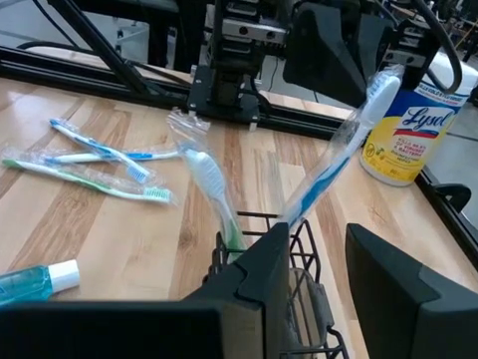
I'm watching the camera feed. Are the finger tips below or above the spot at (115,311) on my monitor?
Above.

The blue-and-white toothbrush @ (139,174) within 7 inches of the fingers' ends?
Nope.

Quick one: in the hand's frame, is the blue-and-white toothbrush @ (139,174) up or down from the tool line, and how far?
Down by 3.1 inches.

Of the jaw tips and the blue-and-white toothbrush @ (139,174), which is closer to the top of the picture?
The blue-and-white toothbrush @ (139,174).

